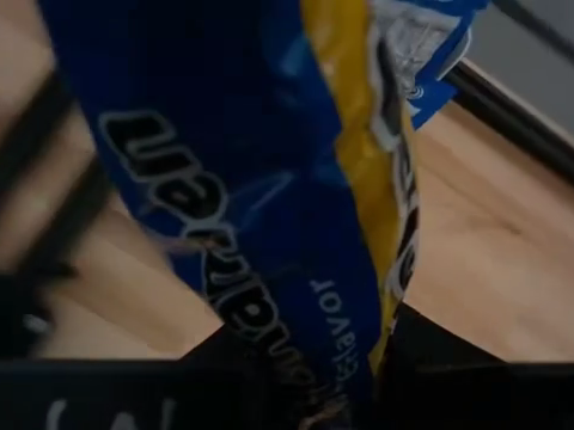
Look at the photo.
Operator: Is the distance from the camera to the spot at pixel x=500, y=34 smaller than the distance from the camera to the spot at pixel x=317, y=380? (yes/no)
Robot: no
Operator: From the viewpoint of this shot, is the spot at pixel x=498, y=197 under 50 cm away? (yes/no)
Robot: yes
Operator: Is the spot at pixel x=444, y=356 or is the spot at pixel x=549, y=281 the farther one from the camera?
Robot: the spot at pixel x=549, y=281
Operator: At what distance from the camera does the spot at pixel x=484, y=278 appear? I need it in cm. Round it.
Robot: about 32 cm
Operator: Compute the depth of the spot at pixel x=562, y=229 in camera coordinates. I need it in cm. Round it.
Robot: about 34 cm
